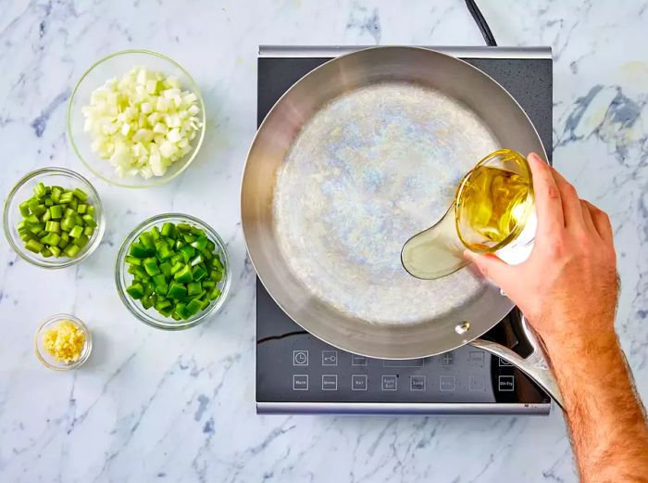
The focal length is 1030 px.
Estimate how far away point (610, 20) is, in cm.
107.8
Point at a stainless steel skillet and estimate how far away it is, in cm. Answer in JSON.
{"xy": [357, 273], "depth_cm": 97.9}
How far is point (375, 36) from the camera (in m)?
1.079
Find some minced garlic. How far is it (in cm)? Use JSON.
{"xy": [65, 341], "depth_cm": 104.0}
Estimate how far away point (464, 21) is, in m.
1.078
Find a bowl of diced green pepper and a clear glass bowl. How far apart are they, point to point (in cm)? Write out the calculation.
Bowl of diced green pepper: pixel (172, 272), depth ≈ 101.8 cm
Clear glass bowl: pixel (118, 70), depth ≈ 105.8 cm
Difference in the image plane ≈ 21.5 cm
Depth difference = 105.8 - 101.8 = 4.0 cm
Total distance = sqrt(difference in the image plane^2 + depth difference^2) = sqrt(21.5^2 + 4.0^2) = 21.9 cm
